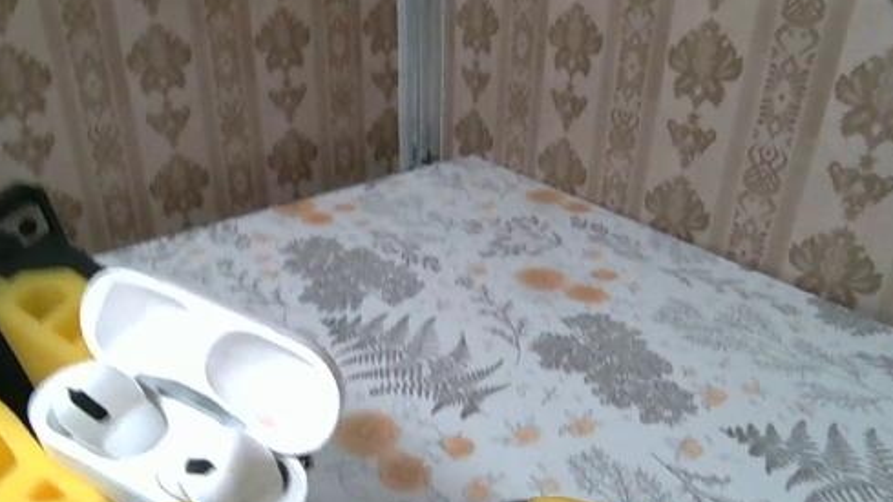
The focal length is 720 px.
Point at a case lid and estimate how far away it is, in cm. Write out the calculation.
Location: (145, 325)
Opposite edges: (193, 390), (235, 311)
Apparent size = √((235 − 193)² + (390 − 311)²) = 89 px
Actual size ≈ 1.8 cm
Depth = focal length × actual size ÷ apparent size = 720 × 1.8 ÷ 89 = 14.6 cm
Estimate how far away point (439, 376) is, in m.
0.49
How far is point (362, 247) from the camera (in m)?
0.68
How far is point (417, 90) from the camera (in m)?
0.90
